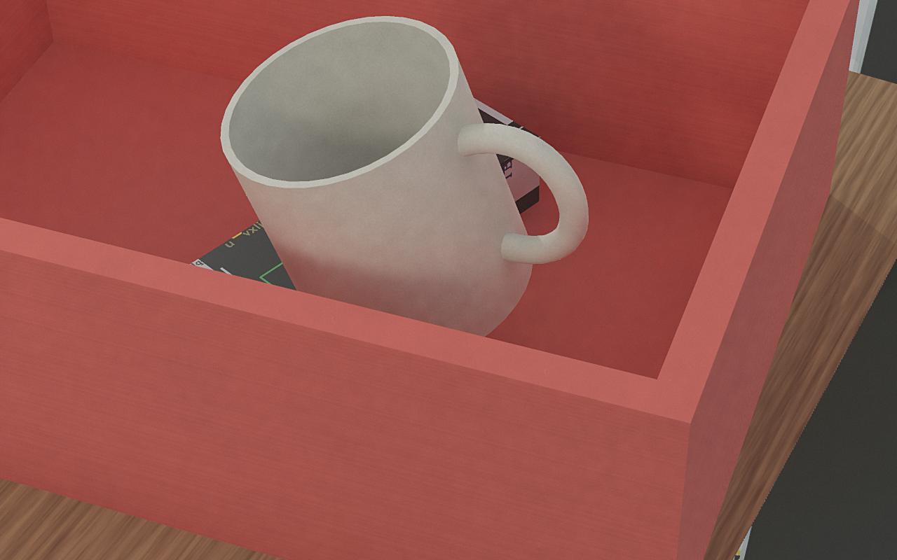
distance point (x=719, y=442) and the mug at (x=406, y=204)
13.1 cm
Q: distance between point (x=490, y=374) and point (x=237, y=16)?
33.0 cm
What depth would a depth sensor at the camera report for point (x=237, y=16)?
85.3 cm
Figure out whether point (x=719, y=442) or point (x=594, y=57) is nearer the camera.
point (x=719, y=442)
